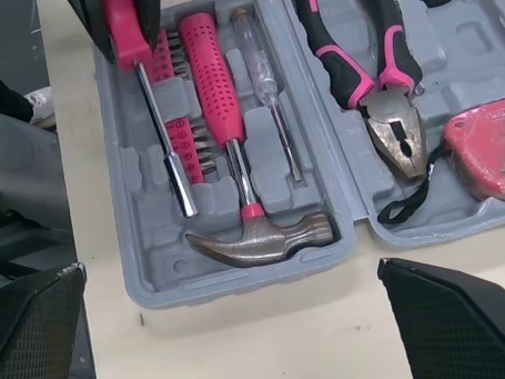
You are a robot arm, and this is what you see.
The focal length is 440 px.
If the gripper is at the image centre, which way, left or right, must it move in the image to get away from the tool case seen at x=475, y=46?
A) right
B) left

B) left

Reading the photo left to right like a line of English text, do you come to the tool case seen at x=475, y=46 before or after the photo's centre?
A) after
B) before

A) after

